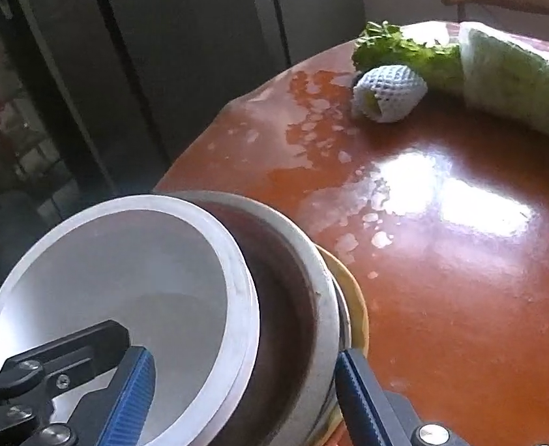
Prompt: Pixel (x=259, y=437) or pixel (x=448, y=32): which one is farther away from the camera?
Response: pixel (x=448, y=32)

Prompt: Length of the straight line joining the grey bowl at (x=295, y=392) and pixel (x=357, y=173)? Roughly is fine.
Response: 23 cm

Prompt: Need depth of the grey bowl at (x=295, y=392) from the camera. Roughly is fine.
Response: 12 cm

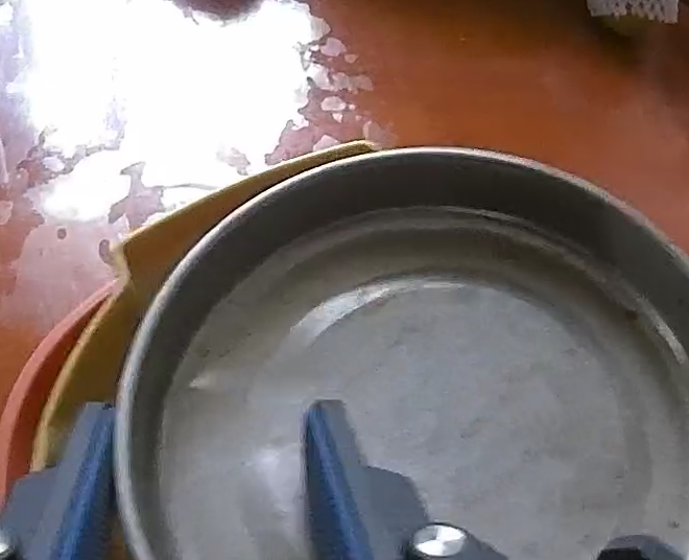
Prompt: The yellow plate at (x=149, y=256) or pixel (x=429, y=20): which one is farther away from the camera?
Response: pixel (x=429, y=20)

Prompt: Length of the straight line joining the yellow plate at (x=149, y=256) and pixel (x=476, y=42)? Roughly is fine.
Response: 24 cm

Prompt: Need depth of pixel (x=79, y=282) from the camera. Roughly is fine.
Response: 17 cm

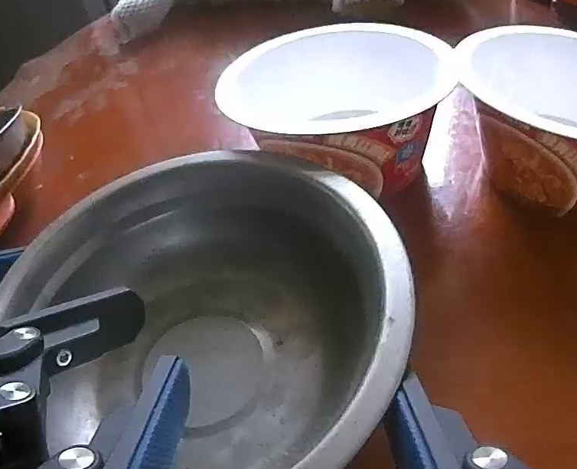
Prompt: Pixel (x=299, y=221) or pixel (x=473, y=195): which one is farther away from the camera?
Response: pixel (x=473, y=195)

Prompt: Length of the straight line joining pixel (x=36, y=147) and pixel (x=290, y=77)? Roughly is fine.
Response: 16 cm

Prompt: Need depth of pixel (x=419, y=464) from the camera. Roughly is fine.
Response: 8 cm

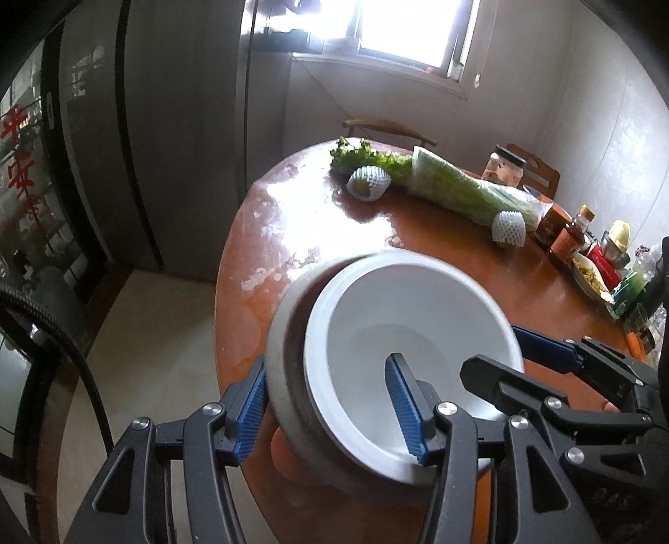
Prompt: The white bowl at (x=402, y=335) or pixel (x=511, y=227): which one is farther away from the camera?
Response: pixel (x=511, y=227)

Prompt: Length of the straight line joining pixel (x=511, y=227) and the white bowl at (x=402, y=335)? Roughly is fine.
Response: 32 cm

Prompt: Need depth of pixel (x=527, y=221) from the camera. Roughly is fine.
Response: 36 cm

